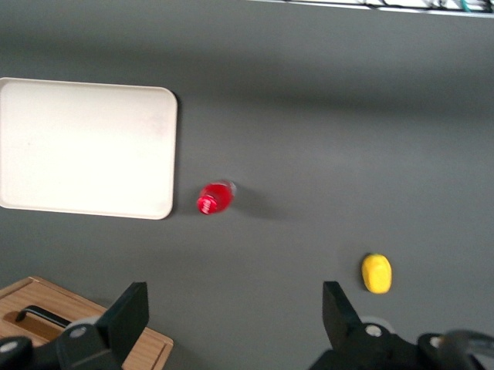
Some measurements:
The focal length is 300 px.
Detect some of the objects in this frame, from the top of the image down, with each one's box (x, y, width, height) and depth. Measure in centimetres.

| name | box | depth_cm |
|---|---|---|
| white rectangular tray | [0, 78, 177, 142] | 60.6 |
| red bottle | [197, 180, 39, 35] | 45.2 |
| yellow oval object | [362, 254, 30, 40] | 57.8 |
| wooden box | [0, 278, 173, 92] | 59.0 |

